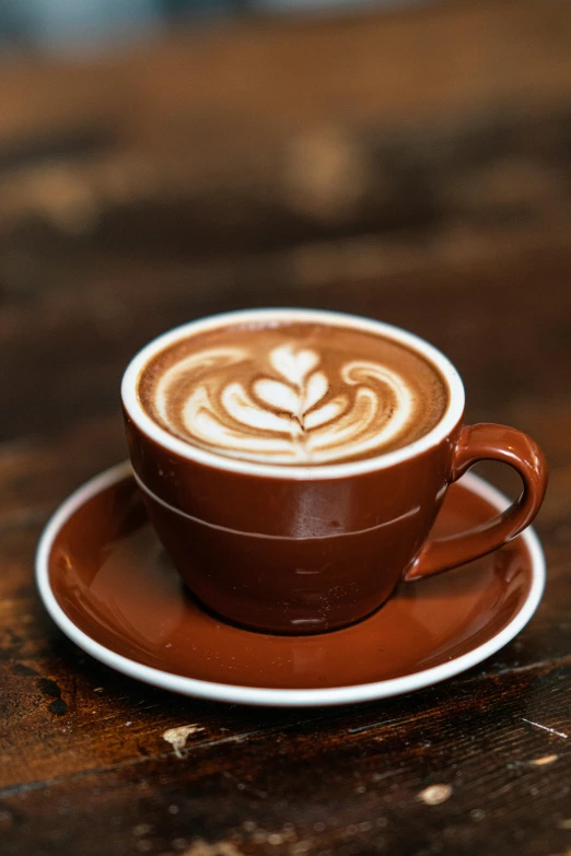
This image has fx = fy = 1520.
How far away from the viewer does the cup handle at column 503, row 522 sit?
18.0 in
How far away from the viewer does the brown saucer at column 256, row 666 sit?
17.1 in
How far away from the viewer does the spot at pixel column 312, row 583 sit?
17.2 in
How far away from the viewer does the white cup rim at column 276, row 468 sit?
16.4 in
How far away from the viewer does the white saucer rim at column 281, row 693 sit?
15.9 in
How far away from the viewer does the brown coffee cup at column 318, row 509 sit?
16.5 in
